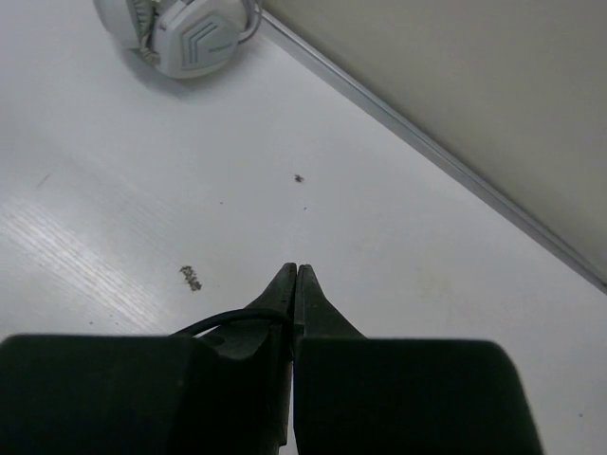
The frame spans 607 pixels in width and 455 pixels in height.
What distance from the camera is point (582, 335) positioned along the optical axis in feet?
1.63

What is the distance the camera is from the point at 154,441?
28 millimetres

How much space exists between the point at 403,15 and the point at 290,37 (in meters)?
0.16

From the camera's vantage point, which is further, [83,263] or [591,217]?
[591,217]

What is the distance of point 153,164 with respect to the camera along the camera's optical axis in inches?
15.78

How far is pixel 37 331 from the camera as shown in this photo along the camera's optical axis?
0.33 m

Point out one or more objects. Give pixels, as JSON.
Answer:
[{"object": "cable", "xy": [223, 322]}]

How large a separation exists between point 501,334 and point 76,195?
50.9 cm

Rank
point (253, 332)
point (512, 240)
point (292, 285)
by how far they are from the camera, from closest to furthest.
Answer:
point (253, 332)
point (292, 285)
point (512, 240)

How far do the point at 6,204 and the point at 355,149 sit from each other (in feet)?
1.24

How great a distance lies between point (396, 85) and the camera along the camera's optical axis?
0.51 metres

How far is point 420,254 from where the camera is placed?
46.3 cm

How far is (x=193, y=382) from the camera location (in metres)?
0.03

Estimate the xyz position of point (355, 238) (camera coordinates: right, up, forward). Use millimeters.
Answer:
(51, -16, 444)

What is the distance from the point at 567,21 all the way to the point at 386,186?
24.1 centimetres

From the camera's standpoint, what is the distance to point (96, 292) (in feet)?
1.15

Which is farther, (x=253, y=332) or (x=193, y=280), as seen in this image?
(x=193, y=280)

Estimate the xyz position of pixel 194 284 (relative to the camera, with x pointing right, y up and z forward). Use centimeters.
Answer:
(-11.9, -6.1, 37.7)
